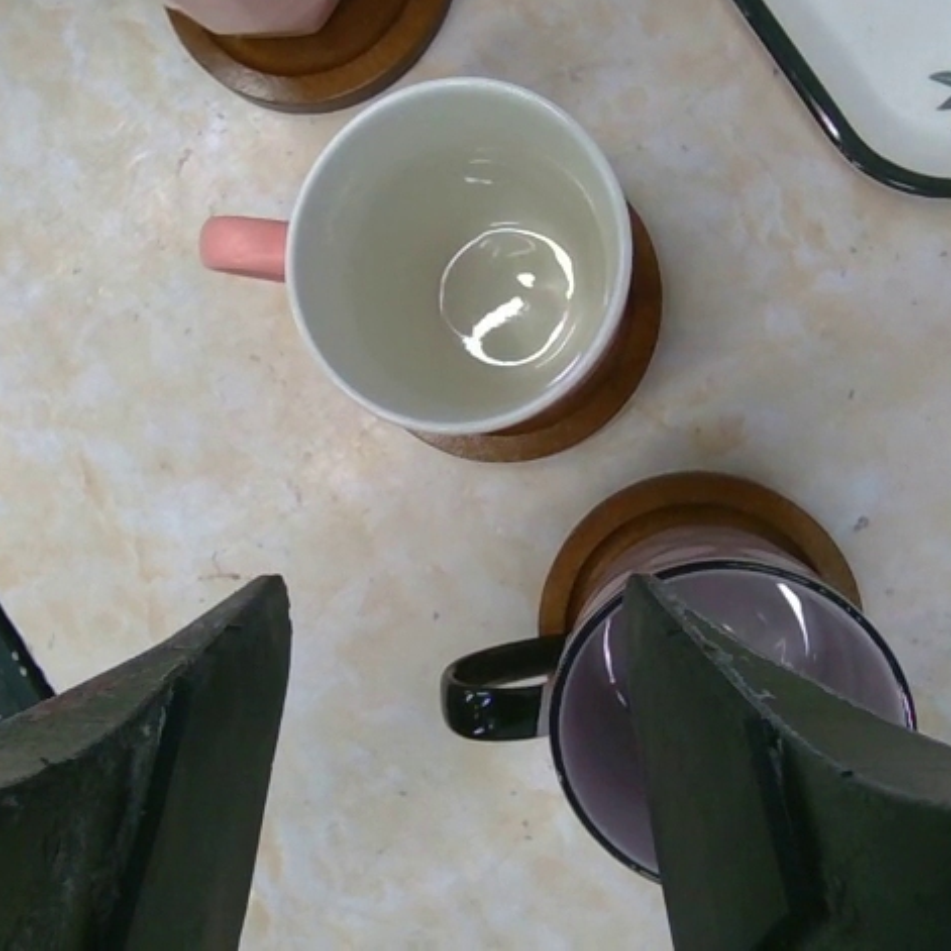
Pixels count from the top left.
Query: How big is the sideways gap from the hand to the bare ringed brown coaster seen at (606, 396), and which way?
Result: Right: 4.8 cm.
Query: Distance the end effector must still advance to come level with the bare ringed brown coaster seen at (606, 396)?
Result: About 13.3 cm.
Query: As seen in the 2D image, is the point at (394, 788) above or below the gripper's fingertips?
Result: Below.
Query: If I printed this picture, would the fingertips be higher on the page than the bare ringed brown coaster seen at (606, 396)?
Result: No.
